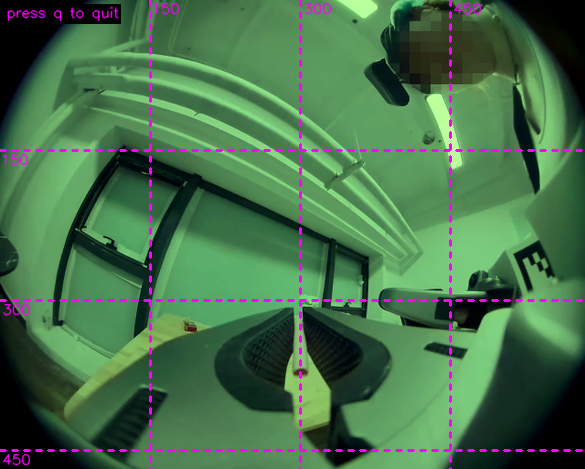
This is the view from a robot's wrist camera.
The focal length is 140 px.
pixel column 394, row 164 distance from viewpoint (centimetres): 198
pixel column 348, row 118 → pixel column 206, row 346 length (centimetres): 240
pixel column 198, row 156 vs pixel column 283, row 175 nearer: pixel column 198, row 156
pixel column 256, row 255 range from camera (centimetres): 123
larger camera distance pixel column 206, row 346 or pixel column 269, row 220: pixel column 269, row 220
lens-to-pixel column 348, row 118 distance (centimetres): 152
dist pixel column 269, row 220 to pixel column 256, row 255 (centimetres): 39
